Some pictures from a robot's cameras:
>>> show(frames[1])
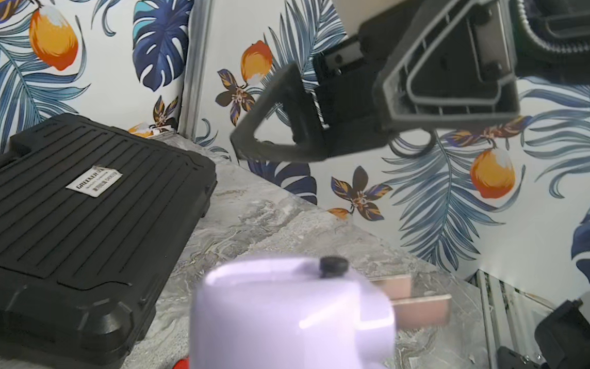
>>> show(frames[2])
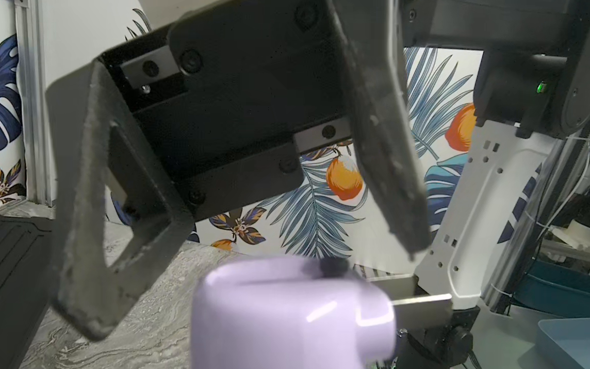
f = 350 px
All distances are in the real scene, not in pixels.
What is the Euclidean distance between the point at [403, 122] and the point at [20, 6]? 84.6 cm
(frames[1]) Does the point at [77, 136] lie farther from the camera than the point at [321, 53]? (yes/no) Yes
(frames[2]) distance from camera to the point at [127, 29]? 68.1 cm
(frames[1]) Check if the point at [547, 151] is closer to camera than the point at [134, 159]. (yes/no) No
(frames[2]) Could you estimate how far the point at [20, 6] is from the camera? 65.9 cm
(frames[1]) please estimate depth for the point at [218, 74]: 84.8 cm
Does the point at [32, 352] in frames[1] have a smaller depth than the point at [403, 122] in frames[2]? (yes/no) No
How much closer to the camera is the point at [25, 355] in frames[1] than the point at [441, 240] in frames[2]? 13.8 cm
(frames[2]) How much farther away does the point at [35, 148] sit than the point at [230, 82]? 59.9 cm
